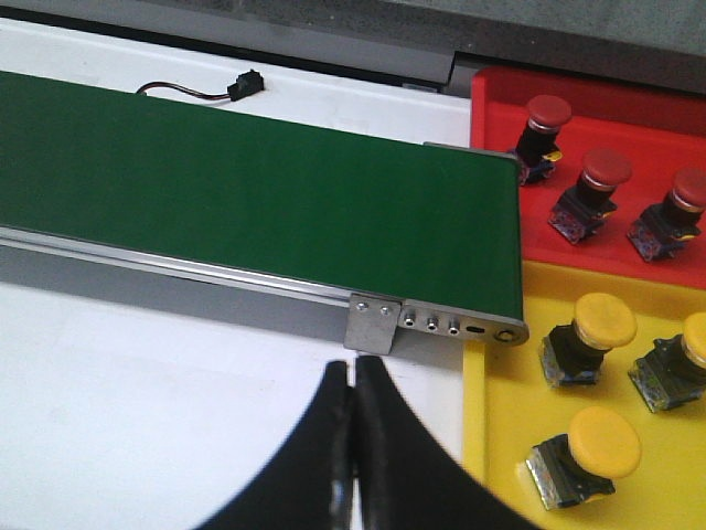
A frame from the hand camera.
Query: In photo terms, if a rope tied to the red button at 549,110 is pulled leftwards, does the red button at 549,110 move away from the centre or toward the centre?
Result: toward the centre
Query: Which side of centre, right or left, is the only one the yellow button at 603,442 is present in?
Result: right
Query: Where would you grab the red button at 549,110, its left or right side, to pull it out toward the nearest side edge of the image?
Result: right
